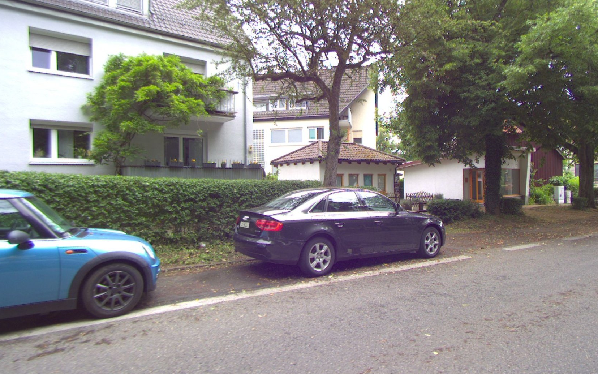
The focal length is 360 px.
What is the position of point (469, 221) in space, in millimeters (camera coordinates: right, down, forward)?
(6028, 1162, 12360)

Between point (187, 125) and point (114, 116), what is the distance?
2.65m

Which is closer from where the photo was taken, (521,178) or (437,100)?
(437,100)

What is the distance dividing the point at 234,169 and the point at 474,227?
885 cm

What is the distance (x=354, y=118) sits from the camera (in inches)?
1240

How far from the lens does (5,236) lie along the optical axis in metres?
3.48

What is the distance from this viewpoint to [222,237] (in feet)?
25.8

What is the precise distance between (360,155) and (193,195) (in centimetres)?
1358

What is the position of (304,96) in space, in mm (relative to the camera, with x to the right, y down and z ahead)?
(182, -2827, 11513)

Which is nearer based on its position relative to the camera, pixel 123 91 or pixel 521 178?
pixel 123 91

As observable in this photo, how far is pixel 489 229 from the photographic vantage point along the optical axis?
11.1 meters

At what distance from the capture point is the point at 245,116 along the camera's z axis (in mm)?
16019

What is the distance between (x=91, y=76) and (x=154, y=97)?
7.88ft

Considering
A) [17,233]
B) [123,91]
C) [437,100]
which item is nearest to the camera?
[17,233]

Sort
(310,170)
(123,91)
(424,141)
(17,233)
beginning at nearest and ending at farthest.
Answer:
(17,233), (123,91), (424,141), (310,170)

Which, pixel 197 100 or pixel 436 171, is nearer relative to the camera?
pixel 197 100

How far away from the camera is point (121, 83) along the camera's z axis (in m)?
11.3

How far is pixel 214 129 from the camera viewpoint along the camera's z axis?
15226 millimetres

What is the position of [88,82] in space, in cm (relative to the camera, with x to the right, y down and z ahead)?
(-733, -350, 1263)

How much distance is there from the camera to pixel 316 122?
29.0m

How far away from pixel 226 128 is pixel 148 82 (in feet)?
15.6

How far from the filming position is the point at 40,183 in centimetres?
597

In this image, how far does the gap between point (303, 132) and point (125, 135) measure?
17.5 m
